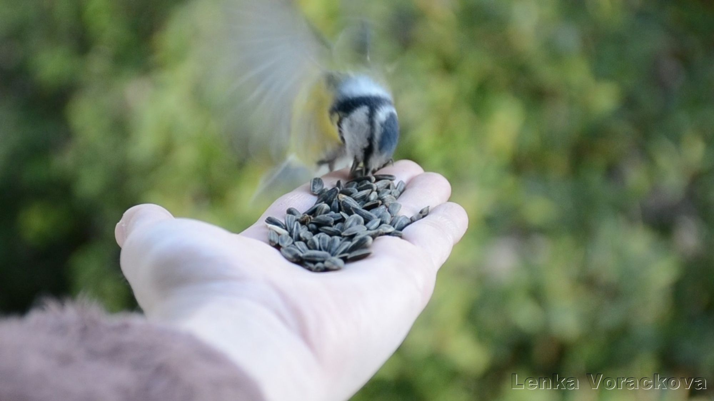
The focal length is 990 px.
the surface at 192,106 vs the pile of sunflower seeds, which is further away The surface at 192,106
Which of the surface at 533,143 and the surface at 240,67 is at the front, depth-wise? The surface at 240,67
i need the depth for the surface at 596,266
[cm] Around 51.8 cm
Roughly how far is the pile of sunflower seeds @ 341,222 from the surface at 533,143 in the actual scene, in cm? Around 16.2 cm
